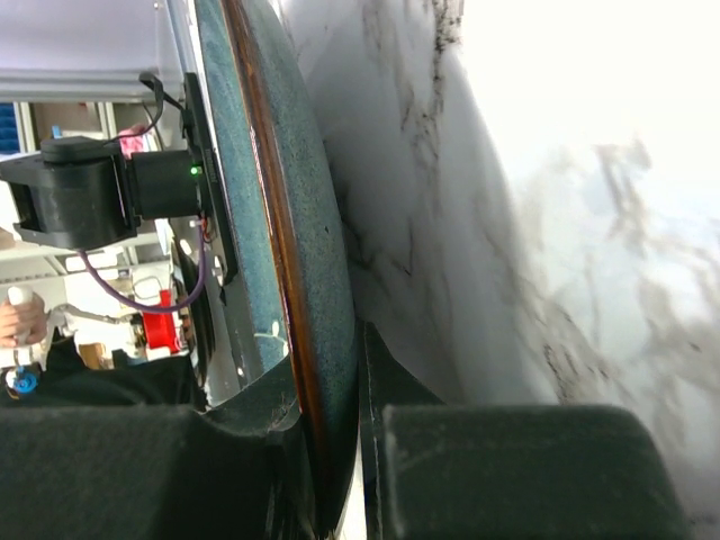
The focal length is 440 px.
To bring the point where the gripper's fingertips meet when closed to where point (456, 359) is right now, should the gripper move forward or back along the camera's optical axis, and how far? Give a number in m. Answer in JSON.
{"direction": "back", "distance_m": 0.029}

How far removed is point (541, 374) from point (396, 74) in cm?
8.6

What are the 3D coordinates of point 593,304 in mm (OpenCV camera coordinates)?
(42, 6, 80)

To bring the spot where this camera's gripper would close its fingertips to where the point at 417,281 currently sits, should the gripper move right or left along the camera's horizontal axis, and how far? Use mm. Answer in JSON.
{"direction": "right", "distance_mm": 22}

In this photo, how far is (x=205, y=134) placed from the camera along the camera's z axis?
40.3cm

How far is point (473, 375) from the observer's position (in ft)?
0.377

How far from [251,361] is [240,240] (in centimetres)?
17.4

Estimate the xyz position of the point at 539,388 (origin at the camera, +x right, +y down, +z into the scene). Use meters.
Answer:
(0.038, 0.025, 0.095)

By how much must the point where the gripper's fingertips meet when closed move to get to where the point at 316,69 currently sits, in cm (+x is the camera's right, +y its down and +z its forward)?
(-1.2, -9.7, 1.8)

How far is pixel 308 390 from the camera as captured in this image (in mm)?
84

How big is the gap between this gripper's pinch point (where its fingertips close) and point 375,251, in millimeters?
29

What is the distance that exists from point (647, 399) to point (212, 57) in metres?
0.204

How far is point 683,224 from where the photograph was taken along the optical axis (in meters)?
0.064

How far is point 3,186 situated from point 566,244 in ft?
1.379

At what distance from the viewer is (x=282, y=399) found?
0.082m

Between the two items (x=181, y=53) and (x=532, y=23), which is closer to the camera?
(x=532, y=23)

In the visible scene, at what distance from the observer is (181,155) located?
0.399 metres

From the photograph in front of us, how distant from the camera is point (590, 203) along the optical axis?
77mm

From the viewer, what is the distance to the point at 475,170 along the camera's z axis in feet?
0.331

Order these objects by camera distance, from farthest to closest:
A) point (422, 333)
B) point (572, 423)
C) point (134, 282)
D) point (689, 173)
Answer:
point (134, 282) → point (422, 333) → point (689, 173) → point (572, 423)

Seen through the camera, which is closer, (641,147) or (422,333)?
(641,147)

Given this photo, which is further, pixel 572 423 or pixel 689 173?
pixel 689 173

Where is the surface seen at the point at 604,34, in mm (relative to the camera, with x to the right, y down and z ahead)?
(38, -38, 69)

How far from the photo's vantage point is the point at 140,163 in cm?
38.2

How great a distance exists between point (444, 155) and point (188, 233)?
0.523m

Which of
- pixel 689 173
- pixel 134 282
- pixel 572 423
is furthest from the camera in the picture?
pixel 134 282

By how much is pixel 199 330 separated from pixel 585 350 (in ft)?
1.889
